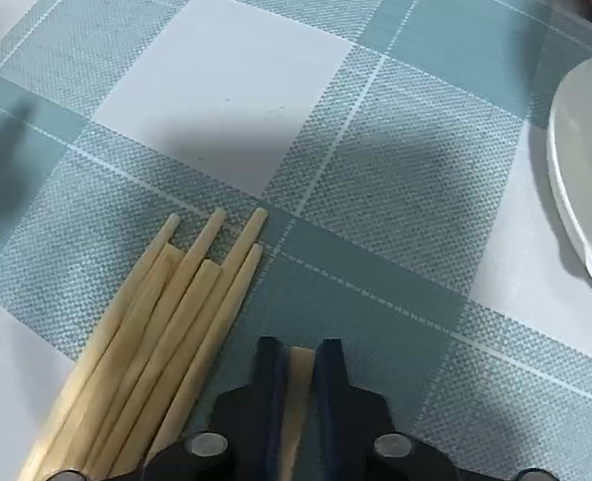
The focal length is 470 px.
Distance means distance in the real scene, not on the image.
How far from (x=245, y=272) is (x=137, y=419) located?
5.0cm

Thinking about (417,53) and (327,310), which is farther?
(417,53)

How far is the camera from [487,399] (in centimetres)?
11.7

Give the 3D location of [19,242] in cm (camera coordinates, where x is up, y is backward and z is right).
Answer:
(-0.1, -13.0, -8.9)

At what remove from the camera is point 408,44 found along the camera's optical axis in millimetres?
157

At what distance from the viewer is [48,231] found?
0.132 meters

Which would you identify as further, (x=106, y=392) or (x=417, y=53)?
(x=417, y=53)

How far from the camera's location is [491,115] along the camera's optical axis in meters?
0.147

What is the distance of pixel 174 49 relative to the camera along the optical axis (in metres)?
0.155

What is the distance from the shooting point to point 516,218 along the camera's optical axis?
0.444ft

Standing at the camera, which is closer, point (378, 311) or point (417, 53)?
point (378, 311)

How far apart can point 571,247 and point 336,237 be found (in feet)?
0.255

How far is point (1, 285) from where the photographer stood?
0.412 ft

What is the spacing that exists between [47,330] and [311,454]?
8.3cm

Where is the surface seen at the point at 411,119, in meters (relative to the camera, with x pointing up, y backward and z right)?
(0.040, -0.146, 0.038)

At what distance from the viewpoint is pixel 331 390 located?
94 millimetres

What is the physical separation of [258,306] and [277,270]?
1.1 cm

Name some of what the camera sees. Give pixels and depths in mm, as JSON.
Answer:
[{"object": "teal-and-white checked tablecloth", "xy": [214, 64], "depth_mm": 153}, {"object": "single wooden chopstick", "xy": [298, 374], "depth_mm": 118}]
